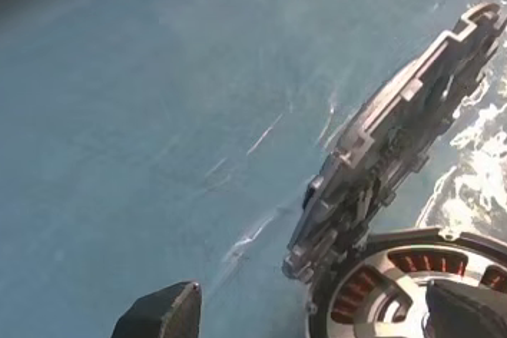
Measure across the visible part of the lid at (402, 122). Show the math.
True size ≈ 9.0 cm
Edges: (284, 265), (499, 6)
Apparent size = sqrt((499 - 284)^2 + (265 - 6)^2) = 337 px
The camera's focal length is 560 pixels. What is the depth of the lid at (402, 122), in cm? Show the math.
Depth = focal length * true size / apparent size = 560 * 9.0 / 337 = 15.0 cm
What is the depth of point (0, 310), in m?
0.217
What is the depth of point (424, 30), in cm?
39.1
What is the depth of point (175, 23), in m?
0.393
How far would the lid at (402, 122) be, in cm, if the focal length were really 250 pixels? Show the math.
Depth = focal length * true size / apparent size = 250 * 9.0 / 337 = 6.7 cm
